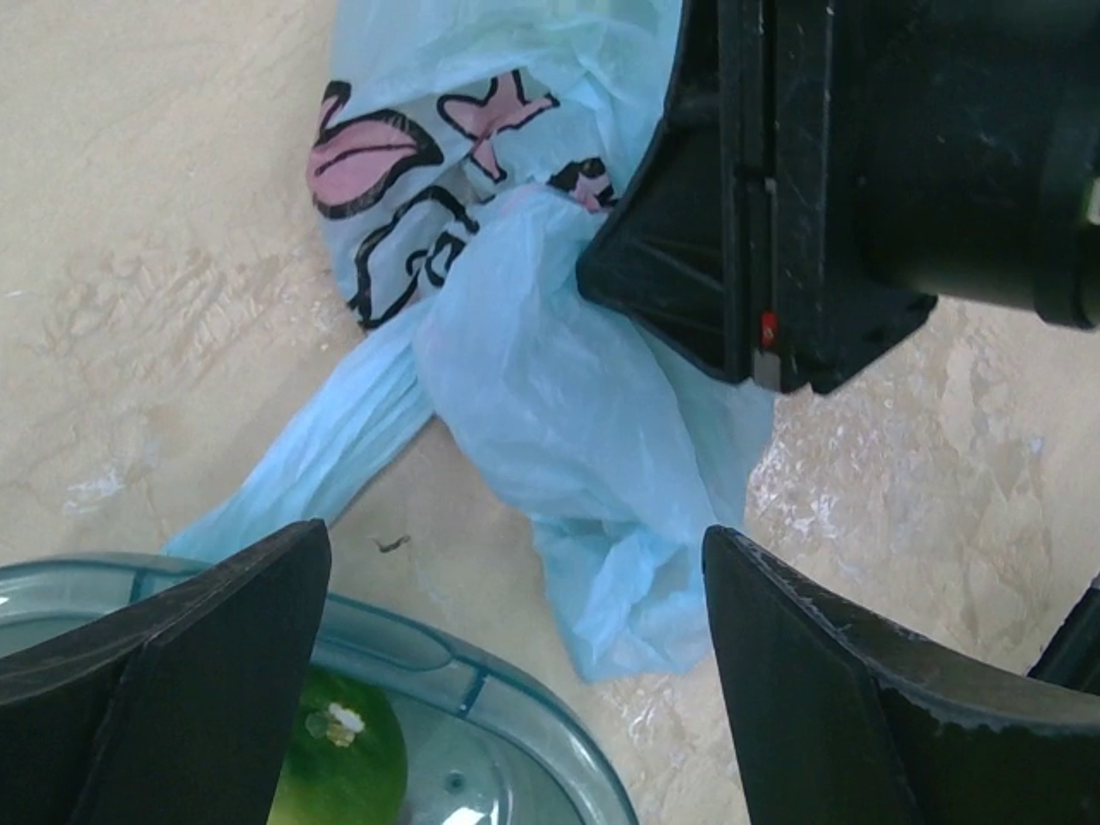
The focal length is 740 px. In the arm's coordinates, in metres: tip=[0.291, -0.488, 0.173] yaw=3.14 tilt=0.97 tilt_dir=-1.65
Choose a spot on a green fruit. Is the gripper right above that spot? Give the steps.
Green fruit: pixel (341, 781)
Going straight down, the gripper lands at: (485, 525)
Offset right in the image ≈ -0.045 m
Offset up in the image ≈ -0.074 m
Image right, in the arm's axes = (cos(yaw), sin(yaw)) = (cos(3.14), sin(3.14)) = (-1.000, 0.002)
Image up, in the arm's axes = (-sin(yaw), cos(yaw)) = (-0.002, -1.000)
Move = offset right × image right + offset up × image up = -0.045 × (-1.000, 0.002) + (-0.074) × (-0.002, -1.000) = (0.045, 0.074) m
Goal = tip + move = (0.291, -0.488) + (0.045, 0.074) = (0.336, -0.414) m
Length of the move = √(0.045² + 0.074²) = 0.087 m
Lined up (within 0.02 m)? 0.087 ≥ 0.02, so no
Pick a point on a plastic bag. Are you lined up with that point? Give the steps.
Plastic bag: pixel (494, 98)
Going straight down, the gripper lands at: (485, 525)
Offset right in the image ≈ -0.002 m
Offset up in the image ≈ 0.142 m
Image right, in the arm's axes = (cos(yaw), sin(yaw)) = (cos(3.14), sin(3.14)) = (-1.000, 0.002)
Image up, in the arm's axes = (-sin(yaw), cos(yaw)) = (-0.002, -1.000)
Move = offset right × image right + offset up × image up = -0.002 × (-1.000, 0.002) + 0.142 × (-0.002, -1.000) = (0.002, -0.142) m
Goal = tip + move = (0.291, -0.488) + (0.002, -0.142) = (0.293, -0.630) m
Length of the move = √(0.002² + (-0.142)²) = 0.142 m
Lined up (within 0.02 m)? 0.142 ≥ 0.02, so no
